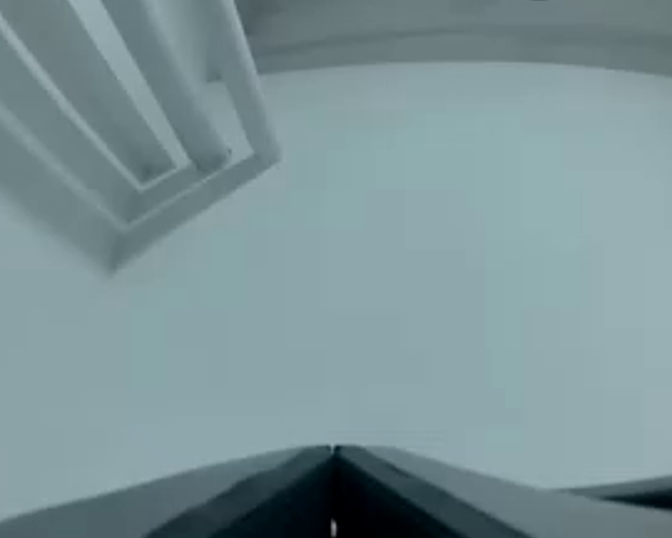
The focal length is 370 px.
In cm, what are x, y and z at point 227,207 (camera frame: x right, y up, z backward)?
(-32.1, 18.1, -107.8)

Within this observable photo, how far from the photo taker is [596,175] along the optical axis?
104.2 centimetres

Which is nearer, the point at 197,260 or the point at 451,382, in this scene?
the point at 451,382

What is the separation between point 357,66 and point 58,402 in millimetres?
1480

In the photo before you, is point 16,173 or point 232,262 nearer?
point 16,173

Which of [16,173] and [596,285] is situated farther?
[596,285]

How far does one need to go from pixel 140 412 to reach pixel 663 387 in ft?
4.363

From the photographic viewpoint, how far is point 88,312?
95.3cm

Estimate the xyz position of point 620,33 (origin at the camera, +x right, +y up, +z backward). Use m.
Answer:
(1.399, 1.153, -1.400)

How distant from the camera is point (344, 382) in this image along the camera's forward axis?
85.0 cm

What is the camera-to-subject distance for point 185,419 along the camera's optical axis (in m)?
0.825

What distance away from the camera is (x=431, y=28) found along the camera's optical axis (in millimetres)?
1479

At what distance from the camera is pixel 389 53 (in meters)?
1.364

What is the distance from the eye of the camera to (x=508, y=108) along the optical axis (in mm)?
1185

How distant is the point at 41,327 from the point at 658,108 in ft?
7.271

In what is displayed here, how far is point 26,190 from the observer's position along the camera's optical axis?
71.8 cm

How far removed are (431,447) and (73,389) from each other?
921 mm

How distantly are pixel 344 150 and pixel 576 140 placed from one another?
2.580 feet

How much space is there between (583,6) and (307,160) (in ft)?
5.603

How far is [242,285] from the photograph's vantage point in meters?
0.968

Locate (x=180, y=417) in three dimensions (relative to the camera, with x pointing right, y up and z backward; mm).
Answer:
(-373, -357, -828)
